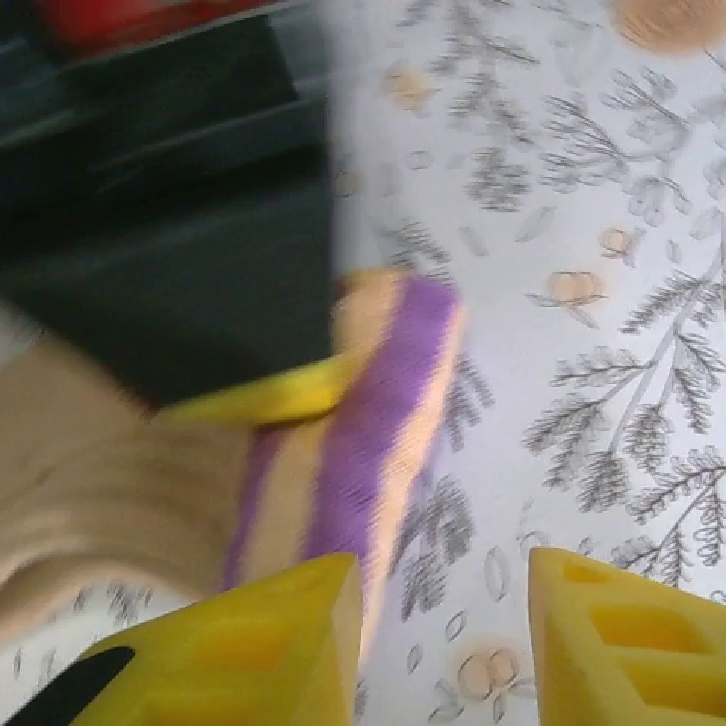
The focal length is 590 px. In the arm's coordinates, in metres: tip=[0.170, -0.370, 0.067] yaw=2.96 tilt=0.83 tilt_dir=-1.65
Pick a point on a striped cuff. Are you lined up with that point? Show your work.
Striped cuff: at (372, 439)
Going straight down, the gripper lands at: (465, 583)
Error right in the image ≈ -0.015 m
Error up in the image ≈ 0.029 m
Image right, in the arm's axes = (cos(yaw), sin(yaw)) = (cos(2.96), sin(2.96)) = (-0.984, 0.181)
Image up, in the arm's axes = (-sin(yaw), cos(yaw)) = (-0.181, -0.984)
Move = error right × image right + error up × image up = -0.015 × (-0.984, 0.181) + 0.029 × (-0.181, -0.984) = (0.010, -0.031) m
Target = tip + move = (0.170, -0.370) + (0.010, -0.031) = (0.180, -0.401) m
Distance to move = √(0.010² + (-0.031)²) = 0.033 m
Lined up (within 0.02 m)? 0.033 ≥ 0.02, so no
